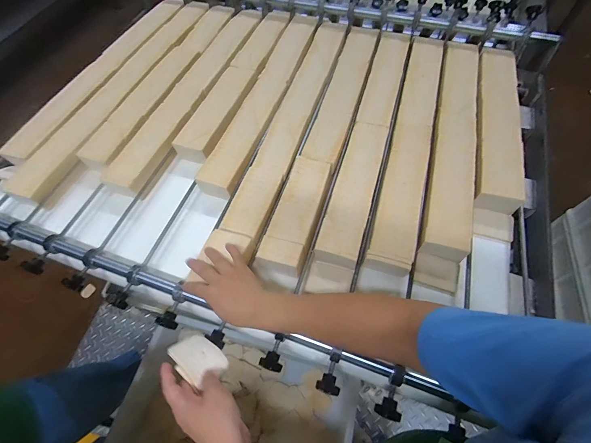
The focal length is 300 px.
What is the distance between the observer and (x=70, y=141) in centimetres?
70.1

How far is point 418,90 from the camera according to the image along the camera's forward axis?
2.276ft

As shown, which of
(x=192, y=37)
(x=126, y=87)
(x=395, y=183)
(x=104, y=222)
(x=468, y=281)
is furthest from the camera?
(x=192, y=37)

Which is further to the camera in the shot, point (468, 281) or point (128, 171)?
point (128, 171)

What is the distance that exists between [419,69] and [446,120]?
159mm

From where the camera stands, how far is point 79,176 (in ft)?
2.285

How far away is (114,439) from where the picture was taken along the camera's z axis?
845 mm

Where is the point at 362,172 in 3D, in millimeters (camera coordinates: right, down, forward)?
(134, -98, 601)

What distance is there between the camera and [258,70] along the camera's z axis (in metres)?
0.783

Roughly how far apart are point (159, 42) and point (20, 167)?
0.484 m

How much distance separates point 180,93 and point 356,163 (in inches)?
18.88

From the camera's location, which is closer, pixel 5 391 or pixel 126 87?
pixel 5 391

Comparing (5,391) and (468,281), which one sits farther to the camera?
(5,391)

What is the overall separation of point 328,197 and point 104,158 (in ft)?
1.632

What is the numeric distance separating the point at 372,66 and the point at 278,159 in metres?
0.375

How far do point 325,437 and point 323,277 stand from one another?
0.664m

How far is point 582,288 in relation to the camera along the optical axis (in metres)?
0.954

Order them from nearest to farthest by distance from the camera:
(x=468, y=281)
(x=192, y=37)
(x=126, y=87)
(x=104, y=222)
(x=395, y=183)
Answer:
(x=468, y=281), (x=395, y=183), (x=104, y=222), (x=126, y=87), (x=192, y=37)

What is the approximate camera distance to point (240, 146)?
2.151ft

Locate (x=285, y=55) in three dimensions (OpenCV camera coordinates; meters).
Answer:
(-0.027, -0.440, 0.798)

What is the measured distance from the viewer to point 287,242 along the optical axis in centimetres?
53.4

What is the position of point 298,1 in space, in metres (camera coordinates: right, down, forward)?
(0.009, -0.611, 0.836)

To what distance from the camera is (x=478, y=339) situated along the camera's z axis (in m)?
0.280
